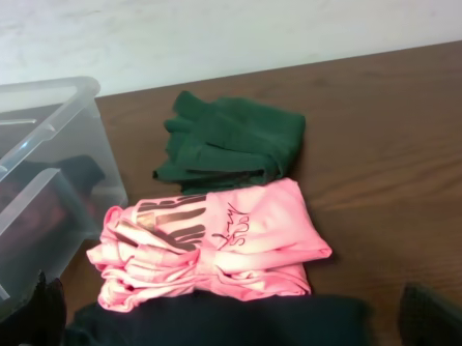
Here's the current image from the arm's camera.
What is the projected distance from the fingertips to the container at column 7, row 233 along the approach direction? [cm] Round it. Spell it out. Thirteen centimetres
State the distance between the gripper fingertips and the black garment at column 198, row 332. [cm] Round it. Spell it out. Fourteen centimetres
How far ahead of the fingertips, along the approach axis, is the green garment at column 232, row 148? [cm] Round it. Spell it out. Twenty-four centimetres
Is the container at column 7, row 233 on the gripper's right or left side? Left
